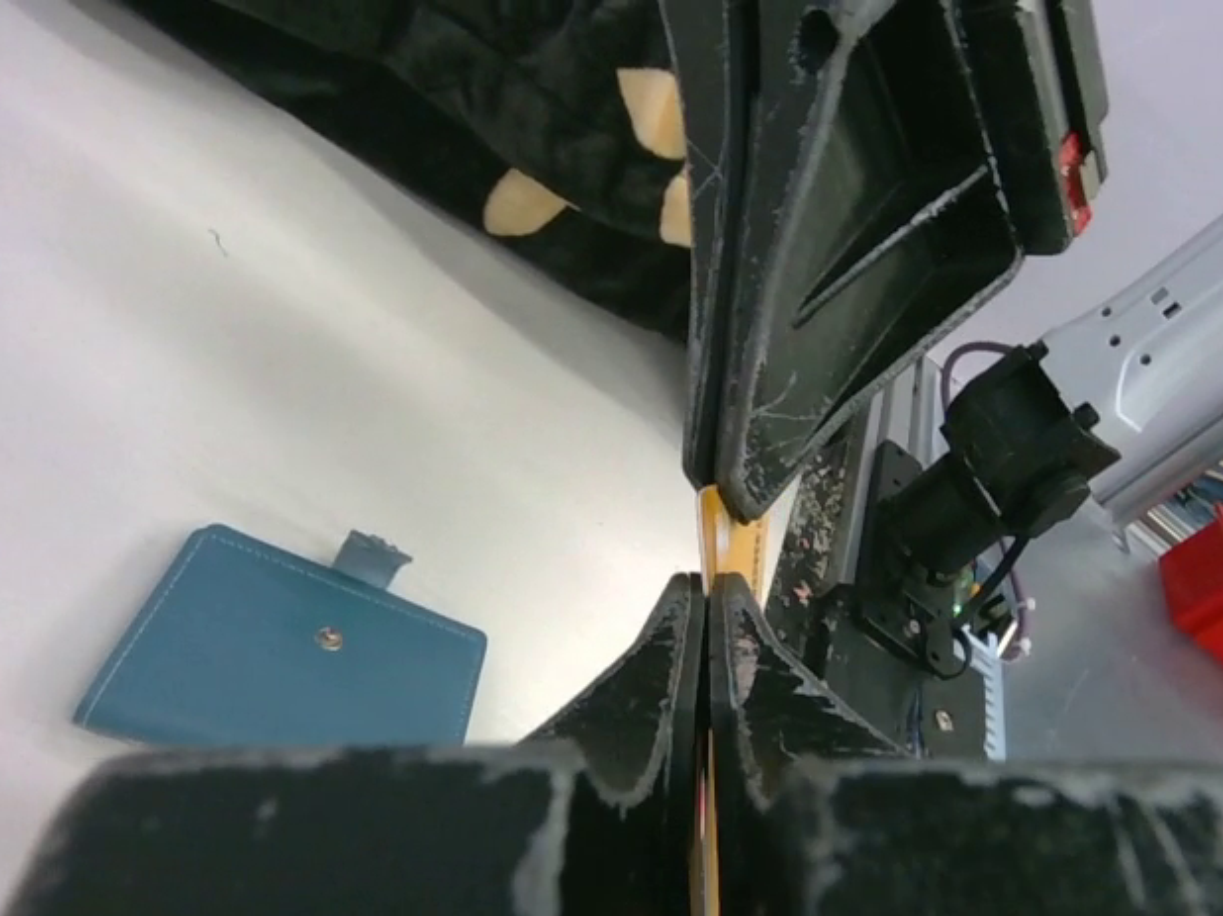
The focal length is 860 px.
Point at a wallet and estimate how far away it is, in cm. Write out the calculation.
Position in the image: (272, 653)
Edge pixels: (133, 622), (469, 703)
Size in the image = √((469 − 133)² + (703 − 622)²) = 346 px
Physical size ≈ 10.3 cm
Depth = focal length × physical size ÷ size in the image = 860 × 10.3 ÷ 346 = 25.6 cm
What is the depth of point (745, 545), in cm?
16.7
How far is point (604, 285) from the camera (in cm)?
49.9
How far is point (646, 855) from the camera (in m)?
0.048
